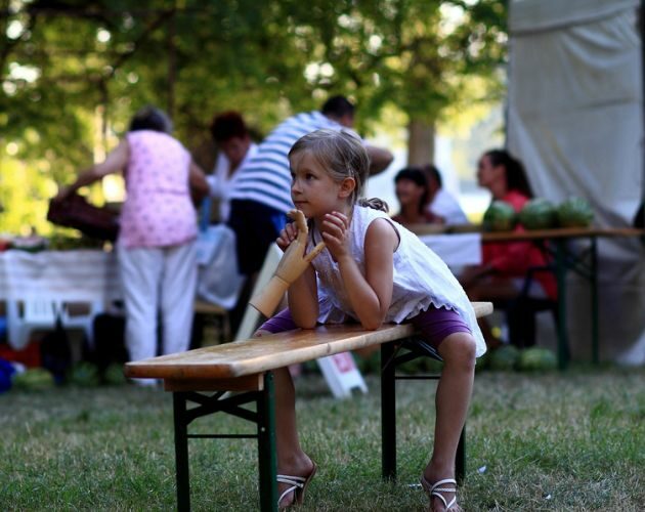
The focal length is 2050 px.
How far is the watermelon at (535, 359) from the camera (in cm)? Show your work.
Opposite edges: (517, 360), (557, 360)
Actual span ≈ 31.1 cm
Span in pixels = 557 - 517 = 40 px
Distance = focal length × actual span / span in pixels = 2050 × 31.1 / 40 = 1593.9 cm
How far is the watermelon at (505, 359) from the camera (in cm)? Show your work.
Opposite edges: (489, 357), (518, 357)
Actual span ≈ 23.3 cm
Span in pixels = 518 - 489 = 29 px
Distance = focal length × actual span / span in pixels = 2050 × 23.3 / 29 = 1647.1 cm
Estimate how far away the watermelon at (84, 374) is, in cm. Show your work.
Opposite edges: (68, 377), (99, 377)
Actual span ≈ 24.7 cm
Span in pixels = 99 - 68 = 31 px
Distance = focal length × actual span / span in pixels = 2050 × 24.7 / 31 = 1633.4 cm
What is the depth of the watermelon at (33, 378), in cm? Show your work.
Opposite edges: (12, 380), (53, 378)
Actual span ≈ 31.9 cm
Span in pixels = √((53 - 12)² + (380 - 378)²) = 41 px
Distance = focal length × actual span / span in pixels = 2050 × 31.9 / 41 = 1595.0 cm
